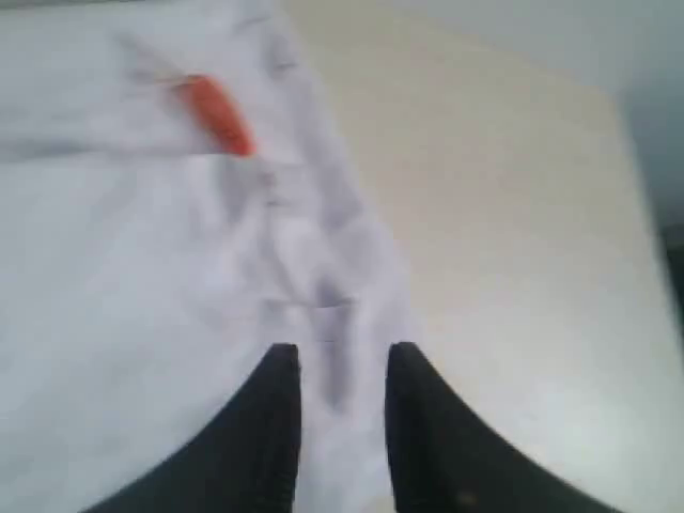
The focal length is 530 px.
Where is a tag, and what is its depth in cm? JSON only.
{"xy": [214, 112], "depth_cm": 27.3}
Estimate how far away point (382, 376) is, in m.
0.283
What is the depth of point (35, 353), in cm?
20.7
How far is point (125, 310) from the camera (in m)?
0.228
